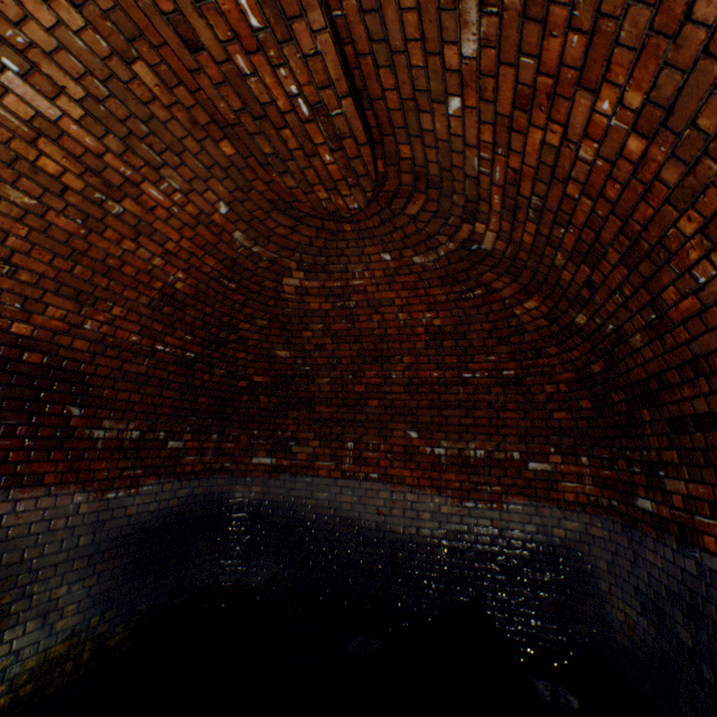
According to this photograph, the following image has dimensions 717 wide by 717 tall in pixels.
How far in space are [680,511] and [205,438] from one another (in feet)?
15.0

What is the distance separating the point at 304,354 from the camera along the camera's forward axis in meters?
4.71

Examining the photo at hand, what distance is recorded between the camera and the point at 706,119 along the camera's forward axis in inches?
47.9

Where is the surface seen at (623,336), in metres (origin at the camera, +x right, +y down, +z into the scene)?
(1.81, -0.15, 2.45)

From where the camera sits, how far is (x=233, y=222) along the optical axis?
3.17 meters

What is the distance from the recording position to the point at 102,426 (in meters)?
3.30

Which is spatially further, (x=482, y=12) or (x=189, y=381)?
(x=189, y=381)

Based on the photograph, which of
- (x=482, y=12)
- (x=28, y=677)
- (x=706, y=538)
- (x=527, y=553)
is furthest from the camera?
(x=527, y=553)

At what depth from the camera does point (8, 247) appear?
232 centimetres

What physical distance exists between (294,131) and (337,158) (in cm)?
34

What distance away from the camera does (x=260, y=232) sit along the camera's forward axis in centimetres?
337

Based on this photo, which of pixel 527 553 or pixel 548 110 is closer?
pixel 548 110

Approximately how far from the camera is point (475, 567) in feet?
13.0

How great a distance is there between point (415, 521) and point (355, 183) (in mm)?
3656

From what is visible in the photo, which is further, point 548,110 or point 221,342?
point 221,342

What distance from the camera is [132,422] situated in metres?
3.58

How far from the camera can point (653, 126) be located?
1.38m

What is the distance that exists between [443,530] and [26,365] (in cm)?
421

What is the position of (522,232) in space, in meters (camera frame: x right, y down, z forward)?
(1.21, -0.93, 2.63)

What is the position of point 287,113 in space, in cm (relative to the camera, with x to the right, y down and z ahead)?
(-43, -146, 214)

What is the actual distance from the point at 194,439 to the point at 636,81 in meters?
4.76

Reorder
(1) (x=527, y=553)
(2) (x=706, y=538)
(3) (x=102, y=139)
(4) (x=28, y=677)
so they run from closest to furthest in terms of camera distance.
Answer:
(2) (x=706, y=538) → (3) (x=102, y=139) → (4) (x=28, y=677) → (1) (x=527, y=553)

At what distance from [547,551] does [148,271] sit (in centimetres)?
474
